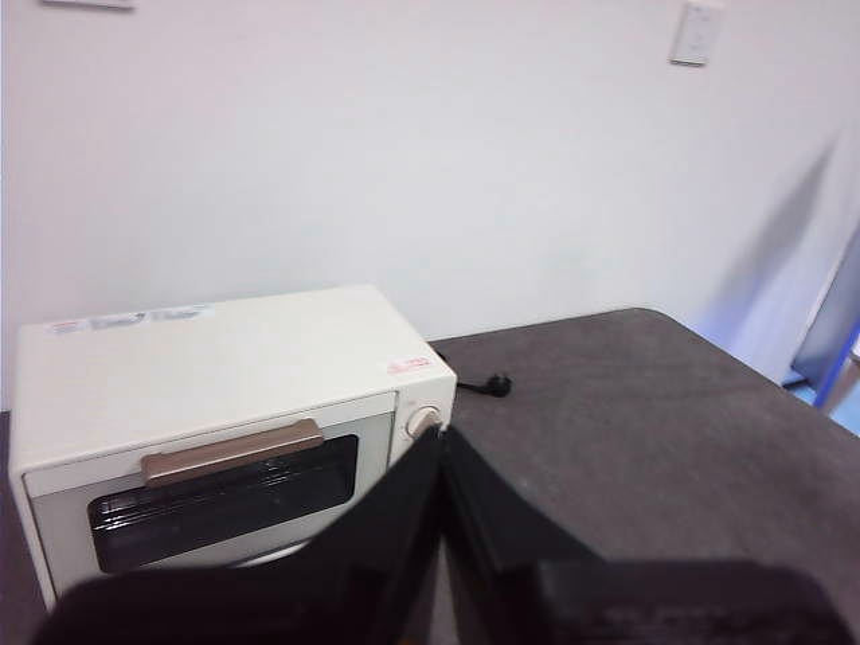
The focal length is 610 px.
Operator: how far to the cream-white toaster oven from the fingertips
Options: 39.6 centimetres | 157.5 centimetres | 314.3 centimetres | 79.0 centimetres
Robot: 39.6 centimetres
